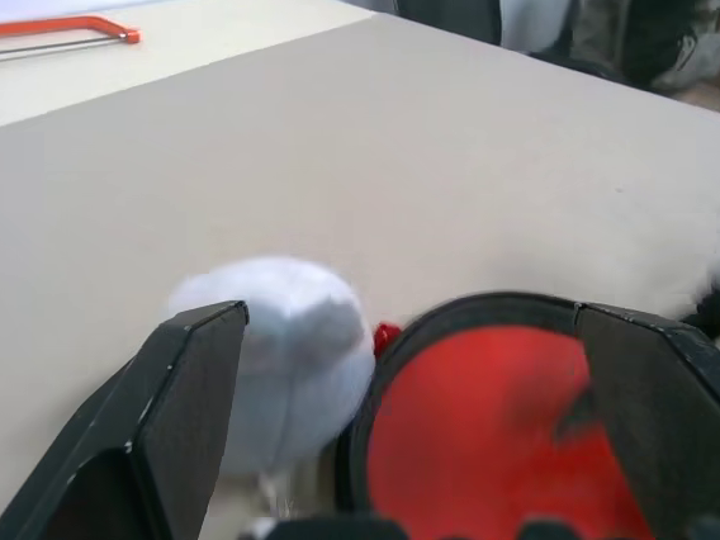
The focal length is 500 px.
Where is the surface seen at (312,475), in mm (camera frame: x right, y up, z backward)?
(-17, -73, -177)

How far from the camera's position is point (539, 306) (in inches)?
9.30

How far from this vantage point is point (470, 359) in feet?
0.703

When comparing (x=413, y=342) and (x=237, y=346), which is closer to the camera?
(x=237, y=346)

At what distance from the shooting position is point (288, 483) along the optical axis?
17.4 centimetres

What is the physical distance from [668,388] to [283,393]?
0.104m

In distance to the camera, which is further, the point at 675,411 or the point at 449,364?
the point at 449,364

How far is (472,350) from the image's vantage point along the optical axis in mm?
218

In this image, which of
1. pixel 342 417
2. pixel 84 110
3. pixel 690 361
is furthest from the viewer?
pixel 84 110

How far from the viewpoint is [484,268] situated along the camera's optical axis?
28.4 centimetres

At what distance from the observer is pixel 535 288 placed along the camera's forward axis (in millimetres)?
274

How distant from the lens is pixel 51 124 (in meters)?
0.376

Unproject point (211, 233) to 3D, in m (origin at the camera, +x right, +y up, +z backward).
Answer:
(-0.085, 0.021, -0.288)

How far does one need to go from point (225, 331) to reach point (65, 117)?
1.243 feet

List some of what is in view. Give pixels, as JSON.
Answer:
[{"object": "ball", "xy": [284, 351]}, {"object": "case", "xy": [486, 440]}]

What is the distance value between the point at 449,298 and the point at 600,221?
13.9 centimetres

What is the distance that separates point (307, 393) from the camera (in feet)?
0.497

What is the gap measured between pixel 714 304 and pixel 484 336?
0.294ft
